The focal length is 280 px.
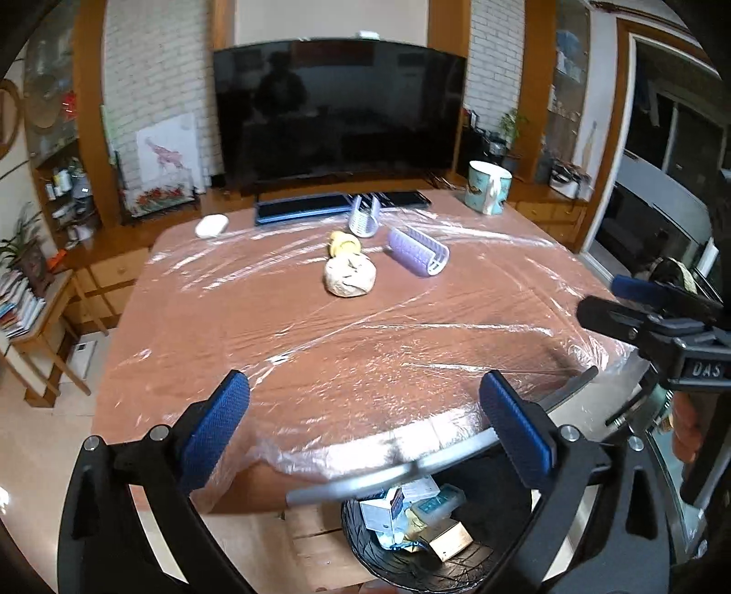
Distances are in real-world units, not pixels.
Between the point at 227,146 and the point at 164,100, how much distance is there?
663 millimetres

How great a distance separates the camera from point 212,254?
34.7 centimetres

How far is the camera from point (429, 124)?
1217 millimetres

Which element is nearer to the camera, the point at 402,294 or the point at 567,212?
the point at 402,294

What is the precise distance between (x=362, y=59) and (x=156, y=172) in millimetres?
1256

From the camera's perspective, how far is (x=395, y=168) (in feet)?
4.418

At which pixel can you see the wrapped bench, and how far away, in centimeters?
[366, 347], 24.6 centimeters

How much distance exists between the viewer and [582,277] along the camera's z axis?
34.3 cm

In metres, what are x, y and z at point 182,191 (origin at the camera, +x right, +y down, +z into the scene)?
(-0.897, -0.531, 1.113)

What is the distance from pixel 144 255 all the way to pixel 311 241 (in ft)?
3.886

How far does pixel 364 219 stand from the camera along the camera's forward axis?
37.4 centimetres

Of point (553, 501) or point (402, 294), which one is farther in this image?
point (402, 294)

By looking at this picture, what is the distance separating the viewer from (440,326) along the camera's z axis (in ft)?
0.872

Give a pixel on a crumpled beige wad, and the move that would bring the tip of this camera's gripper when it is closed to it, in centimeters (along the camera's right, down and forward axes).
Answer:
[350, 277], offset (-1.2, -5.6, 15.0)

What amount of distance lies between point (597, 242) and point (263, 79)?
309.0 cm

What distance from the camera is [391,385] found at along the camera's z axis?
218 millimetres

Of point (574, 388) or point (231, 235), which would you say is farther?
point (231, 235)

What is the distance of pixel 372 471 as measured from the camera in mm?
164

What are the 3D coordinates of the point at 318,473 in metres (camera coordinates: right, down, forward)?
(-0.030, 0.118, 0.162)
